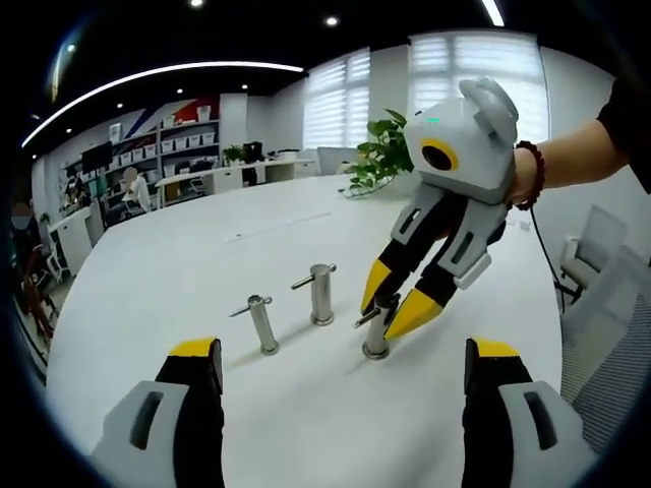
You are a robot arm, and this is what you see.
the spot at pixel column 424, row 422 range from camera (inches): 5
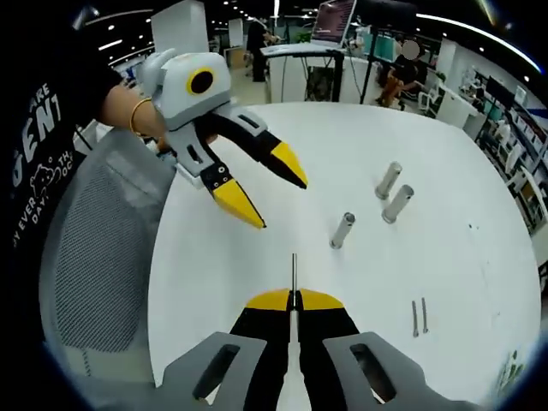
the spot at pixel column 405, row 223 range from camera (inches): 10
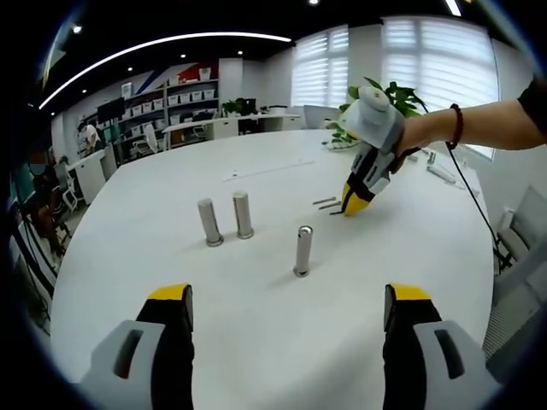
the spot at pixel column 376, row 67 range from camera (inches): 73
